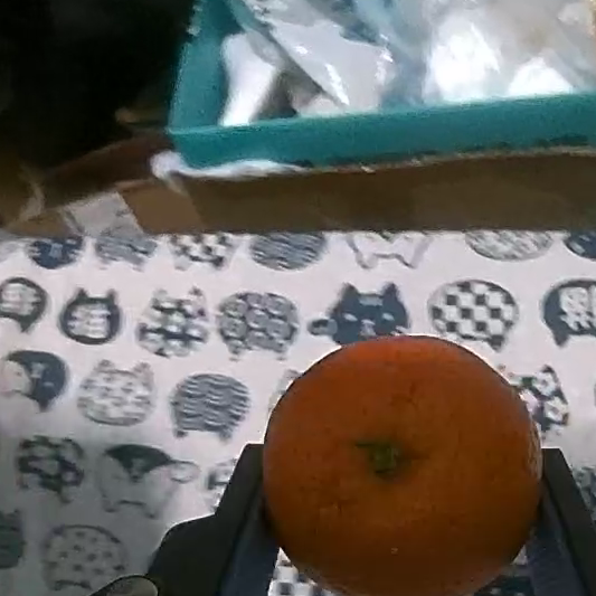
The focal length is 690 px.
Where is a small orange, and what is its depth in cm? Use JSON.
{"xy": [401, 462], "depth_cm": 9.0}
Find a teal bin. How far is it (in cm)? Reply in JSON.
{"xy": [582, 119], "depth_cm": 46.1}
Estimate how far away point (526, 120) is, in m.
0.460
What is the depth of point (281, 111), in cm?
53.4
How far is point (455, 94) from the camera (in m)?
0.472
